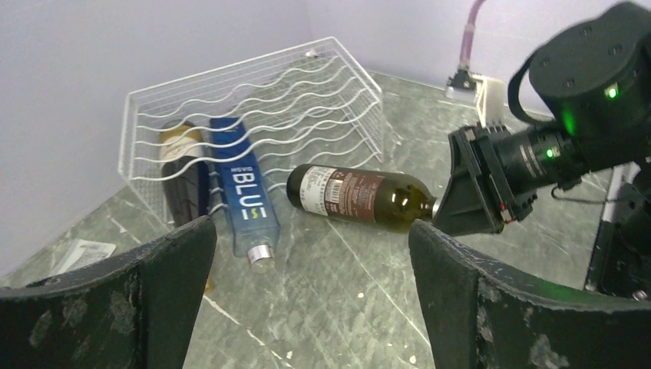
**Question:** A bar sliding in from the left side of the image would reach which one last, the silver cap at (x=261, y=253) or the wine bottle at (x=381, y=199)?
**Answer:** the wine bottle

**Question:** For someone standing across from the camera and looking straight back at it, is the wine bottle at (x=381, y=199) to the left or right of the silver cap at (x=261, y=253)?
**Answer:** left

